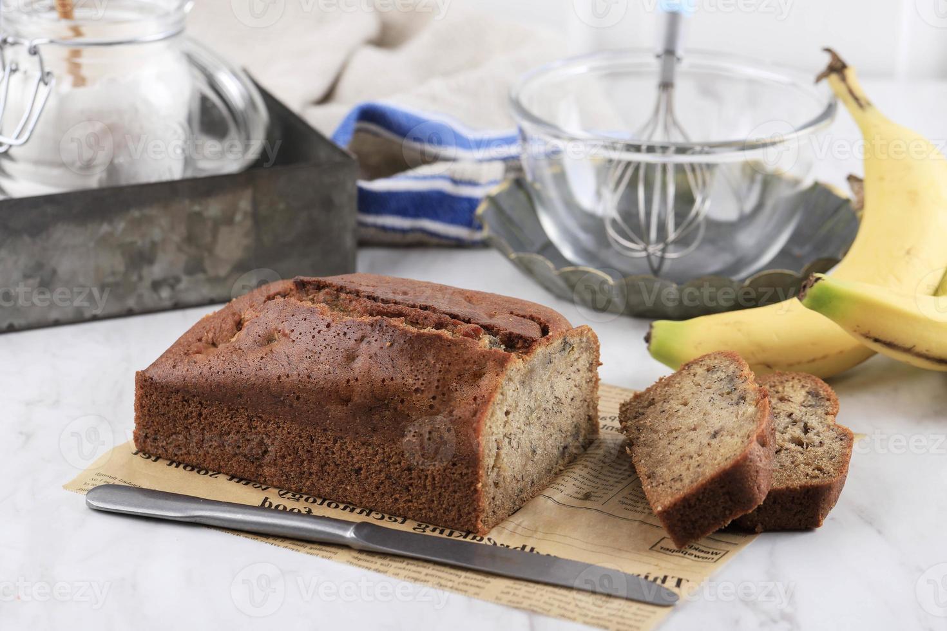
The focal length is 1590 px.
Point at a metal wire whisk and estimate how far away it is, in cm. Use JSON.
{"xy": [658, 178], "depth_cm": 79.7}
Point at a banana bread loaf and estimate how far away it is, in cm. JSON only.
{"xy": [377, 395], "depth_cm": 60.4}
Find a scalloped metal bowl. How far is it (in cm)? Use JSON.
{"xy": [659, 292], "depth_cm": 73.9}
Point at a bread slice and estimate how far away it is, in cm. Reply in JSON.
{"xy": [701, 445], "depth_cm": 60.7}
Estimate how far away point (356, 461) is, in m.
0.615
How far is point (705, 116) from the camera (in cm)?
87.0
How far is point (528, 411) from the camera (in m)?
0.615
